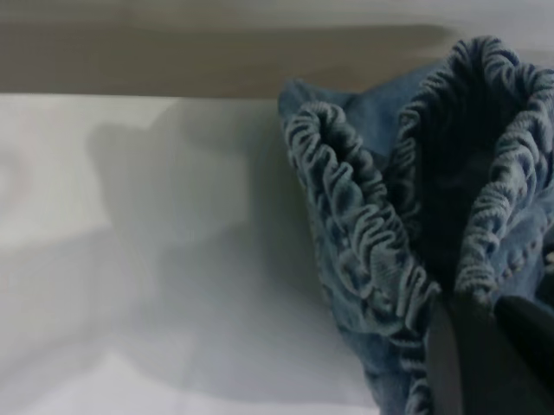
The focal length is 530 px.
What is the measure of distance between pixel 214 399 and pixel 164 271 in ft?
0.230

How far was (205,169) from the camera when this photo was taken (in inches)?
10.90

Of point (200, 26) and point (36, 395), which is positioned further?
point (200, 26)

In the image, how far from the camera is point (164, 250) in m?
0.258

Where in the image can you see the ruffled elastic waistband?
[363, 234]

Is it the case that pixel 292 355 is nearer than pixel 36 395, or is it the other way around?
pixel 36 395

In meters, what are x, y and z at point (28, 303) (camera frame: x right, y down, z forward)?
(-0.104, 0.037, 0.219)

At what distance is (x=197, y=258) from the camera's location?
26.9 centimetres

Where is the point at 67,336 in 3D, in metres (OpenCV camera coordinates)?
(-0.091, 0.052, 0.227)

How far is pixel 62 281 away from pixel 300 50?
0.632 feet

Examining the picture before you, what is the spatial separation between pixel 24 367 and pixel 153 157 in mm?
107

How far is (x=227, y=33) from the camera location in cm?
29.7

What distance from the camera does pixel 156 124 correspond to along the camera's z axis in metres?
0.262

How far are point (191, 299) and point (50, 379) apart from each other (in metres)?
0.071

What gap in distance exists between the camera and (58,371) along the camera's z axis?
0.224 metres

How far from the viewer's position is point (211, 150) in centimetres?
28.1

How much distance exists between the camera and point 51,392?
0.222 meters

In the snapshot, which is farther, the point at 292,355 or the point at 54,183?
the point at 292,355
